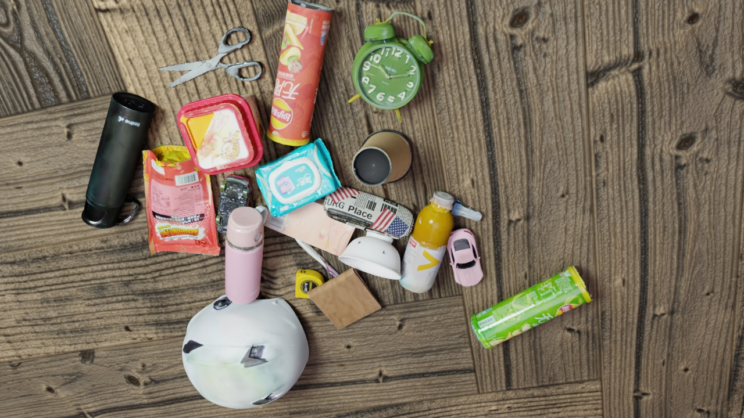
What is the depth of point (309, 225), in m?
0.95
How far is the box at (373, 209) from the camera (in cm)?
93.9
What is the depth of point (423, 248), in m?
0.92
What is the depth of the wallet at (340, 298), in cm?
101.6
